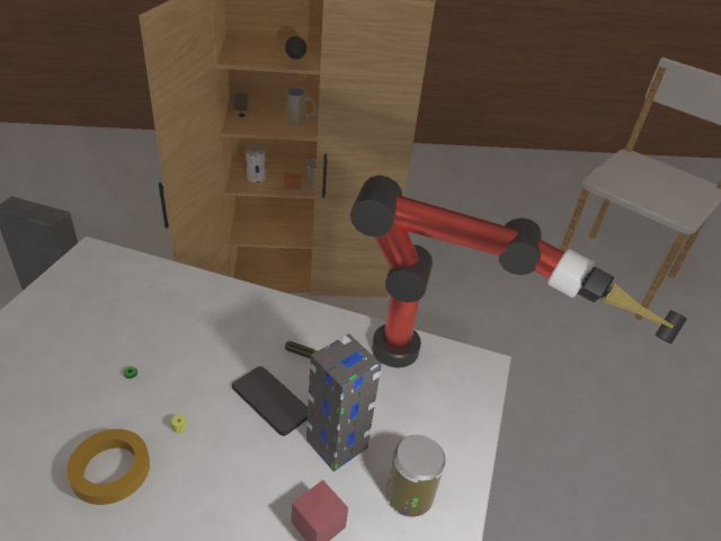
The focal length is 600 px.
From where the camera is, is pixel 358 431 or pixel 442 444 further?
pixel 442 444

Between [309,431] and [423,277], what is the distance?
308 millimetres

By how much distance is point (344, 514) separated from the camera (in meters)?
0.851

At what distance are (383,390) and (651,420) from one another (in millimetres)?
1380

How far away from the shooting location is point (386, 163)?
79.14 inches

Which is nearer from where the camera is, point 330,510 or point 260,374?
point 330,510

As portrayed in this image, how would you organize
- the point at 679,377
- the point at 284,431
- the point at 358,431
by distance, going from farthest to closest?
the point at 679,377 → the point at 284,431 → the point at 358,431

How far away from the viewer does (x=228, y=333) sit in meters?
1.159

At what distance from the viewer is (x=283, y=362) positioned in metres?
1.116

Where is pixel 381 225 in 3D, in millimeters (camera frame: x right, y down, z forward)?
(32, -69, 942)

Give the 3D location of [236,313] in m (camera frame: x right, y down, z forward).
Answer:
(-0.247, 0.086, 1.200)

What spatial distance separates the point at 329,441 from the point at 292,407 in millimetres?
133

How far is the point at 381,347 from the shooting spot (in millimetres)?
1117

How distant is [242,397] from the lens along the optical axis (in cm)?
103.9

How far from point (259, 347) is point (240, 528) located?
35.0 centimetres

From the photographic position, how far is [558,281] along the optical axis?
3.293 ft

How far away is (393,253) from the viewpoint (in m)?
0.983
